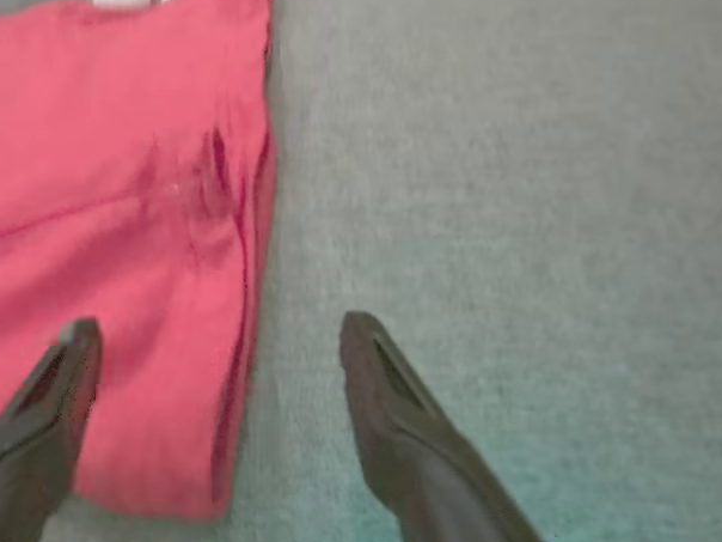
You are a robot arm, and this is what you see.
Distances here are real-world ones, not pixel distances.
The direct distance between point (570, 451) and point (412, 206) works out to 3 inches.
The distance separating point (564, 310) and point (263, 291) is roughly 3 inches.
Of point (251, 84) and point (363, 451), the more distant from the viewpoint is point (251, 84).
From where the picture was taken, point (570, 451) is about 5 inches away.
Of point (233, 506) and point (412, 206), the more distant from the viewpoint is point (412, 206).
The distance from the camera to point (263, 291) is 6 inches.
